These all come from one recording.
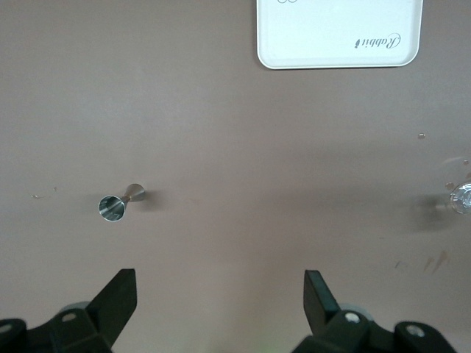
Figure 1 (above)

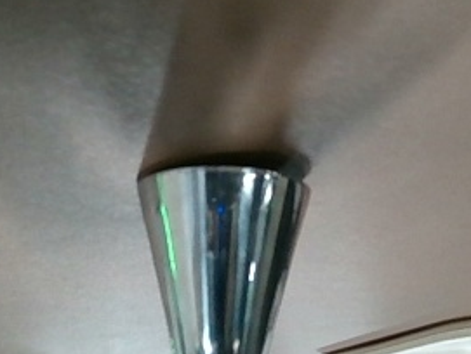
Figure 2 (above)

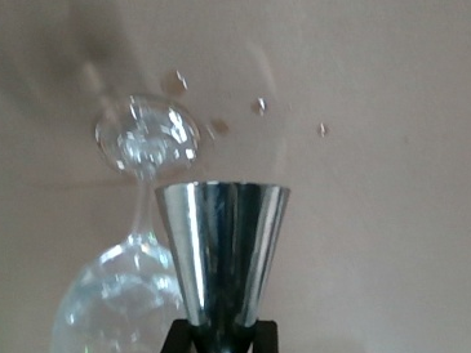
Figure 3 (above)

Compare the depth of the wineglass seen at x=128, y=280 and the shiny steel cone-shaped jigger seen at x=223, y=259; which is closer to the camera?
The shiny steel cone-shaped jigger

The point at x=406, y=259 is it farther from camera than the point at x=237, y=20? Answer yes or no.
Yes

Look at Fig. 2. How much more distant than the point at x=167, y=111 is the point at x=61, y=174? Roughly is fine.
3 cm

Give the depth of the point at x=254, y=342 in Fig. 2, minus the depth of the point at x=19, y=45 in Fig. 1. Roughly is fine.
-42 cm

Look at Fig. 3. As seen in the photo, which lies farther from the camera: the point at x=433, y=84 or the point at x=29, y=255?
The point at x=29, y=255

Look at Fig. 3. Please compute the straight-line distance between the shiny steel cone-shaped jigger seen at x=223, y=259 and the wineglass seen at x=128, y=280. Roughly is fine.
12 cm

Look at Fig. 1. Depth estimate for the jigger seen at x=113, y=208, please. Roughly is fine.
52 cm

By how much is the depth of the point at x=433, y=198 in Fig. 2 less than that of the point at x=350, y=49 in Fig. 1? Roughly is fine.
36 cm

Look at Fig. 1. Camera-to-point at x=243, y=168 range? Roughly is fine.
60 cm

